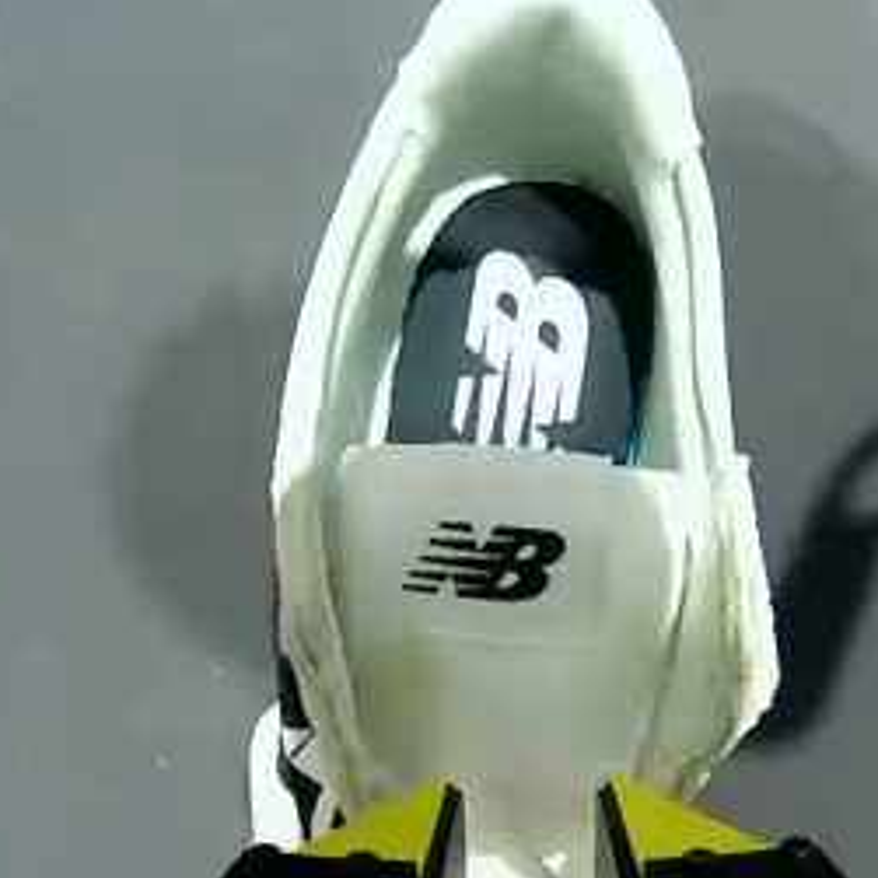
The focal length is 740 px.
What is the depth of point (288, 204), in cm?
20.7
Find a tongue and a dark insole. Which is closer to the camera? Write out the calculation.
Tongue: pixel (508, 582), depth ≈ 12.0 cm
Dark insole: pixel (526, 355), depth ≈ 16.9 cm
Comparison: 12.0 < 16.9
Closer: tongue
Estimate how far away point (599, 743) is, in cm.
11.9
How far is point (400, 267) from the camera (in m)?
0.15
